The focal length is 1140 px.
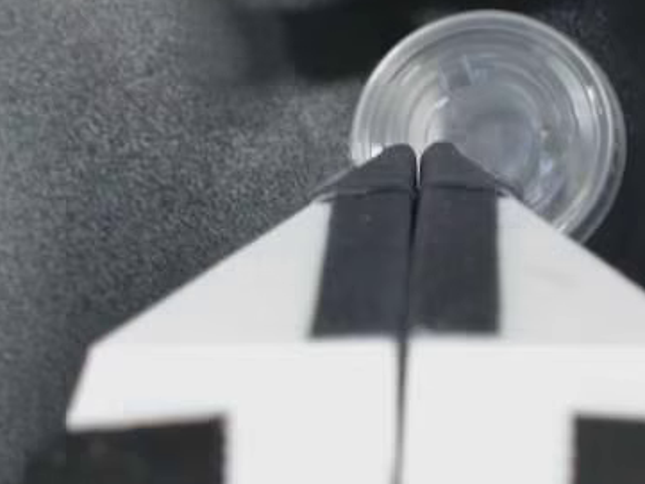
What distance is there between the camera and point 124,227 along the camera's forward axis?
24.3cm

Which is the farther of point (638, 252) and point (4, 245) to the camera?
point (4, 245)

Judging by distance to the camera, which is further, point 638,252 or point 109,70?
point 109,70

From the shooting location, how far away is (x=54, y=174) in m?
0.249

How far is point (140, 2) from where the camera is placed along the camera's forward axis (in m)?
0.249

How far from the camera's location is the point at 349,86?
0.767 feet

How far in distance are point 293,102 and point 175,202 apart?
0.032m

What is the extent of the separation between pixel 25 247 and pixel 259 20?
70 millimetres

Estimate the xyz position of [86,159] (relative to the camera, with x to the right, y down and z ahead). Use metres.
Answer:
(-0.050, -0.018, 0.247)

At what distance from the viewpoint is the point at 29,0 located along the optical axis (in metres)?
0.257

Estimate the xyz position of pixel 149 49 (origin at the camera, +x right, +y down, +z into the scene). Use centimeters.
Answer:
(-3.7, -4.2, 24.7)

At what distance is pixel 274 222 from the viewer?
234 millimetres

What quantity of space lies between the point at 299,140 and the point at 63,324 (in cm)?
6.3

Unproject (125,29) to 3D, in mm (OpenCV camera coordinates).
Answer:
(-43, -46, 249)

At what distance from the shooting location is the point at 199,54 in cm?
24.3

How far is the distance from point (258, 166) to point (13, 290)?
0.194 feet

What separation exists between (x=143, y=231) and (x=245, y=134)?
0.029m

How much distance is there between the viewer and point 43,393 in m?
0.242

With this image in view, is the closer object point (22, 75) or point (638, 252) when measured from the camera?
point (638, 252)

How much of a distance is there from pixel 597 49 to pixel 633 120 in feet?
0.053

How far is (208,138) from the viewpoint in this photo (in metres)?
0.240
